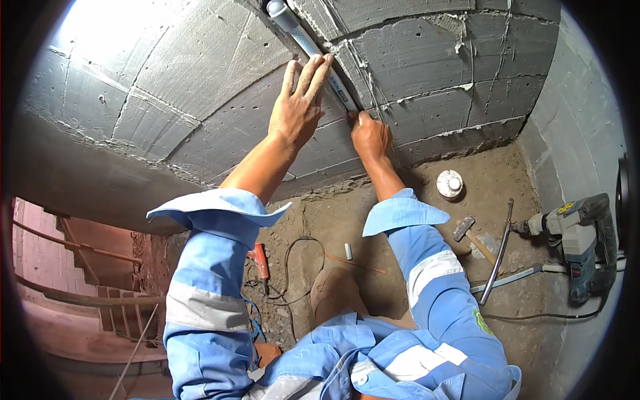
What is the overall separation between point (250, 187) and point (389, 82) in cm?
33.1

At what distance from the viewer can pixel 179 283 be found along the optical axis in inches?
6.84

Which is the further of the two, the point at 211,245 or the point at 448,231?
the point at 448,231

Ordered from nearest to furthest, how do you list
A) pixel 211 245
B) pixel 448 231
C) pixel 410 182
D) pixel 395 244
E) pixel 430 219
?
pixel 211 245, pixel 430 219, pixel 395 244, pixel 448 231, pixel 410 182

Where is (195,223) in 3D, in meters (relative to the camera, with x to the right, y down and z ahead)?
(-0.147, 0.024, 0.211)

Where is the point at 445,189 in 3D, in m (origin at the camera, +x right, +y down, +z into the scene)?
(0.447, -0.051, 0.623)

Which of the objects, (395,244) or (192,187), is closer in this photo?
(395,244)

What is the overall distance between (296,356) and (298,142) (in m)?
0.330

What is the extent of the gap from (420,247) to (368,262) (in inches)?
20.37

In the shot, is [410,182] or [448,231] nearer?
[448,231]

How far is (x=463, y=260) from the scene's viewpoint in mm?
613

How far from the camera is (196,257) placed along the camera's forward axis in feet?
0.625

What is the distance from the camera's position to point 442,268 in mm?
272

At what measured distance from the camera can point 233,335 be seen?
0.579 ft

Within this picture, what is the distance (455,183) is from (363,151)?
41.0 centimetres

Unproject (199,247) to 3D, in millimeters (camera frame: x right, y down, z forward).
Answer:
(-133, 49, 197)

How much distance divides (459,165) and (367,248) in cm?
51.8

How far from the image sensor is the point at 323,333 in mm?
296

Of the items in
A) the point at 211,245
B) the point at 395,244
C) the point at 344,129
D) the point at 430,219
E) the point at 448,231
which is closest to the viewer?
the point at 211,245

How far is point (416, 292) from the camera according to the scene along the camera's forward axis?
0.286m

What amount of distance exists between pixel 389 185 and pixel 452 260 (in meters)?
0.190

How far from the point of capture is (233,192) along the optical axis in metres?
0.224

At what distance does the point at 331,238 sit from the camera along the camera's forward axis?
906 millimetres
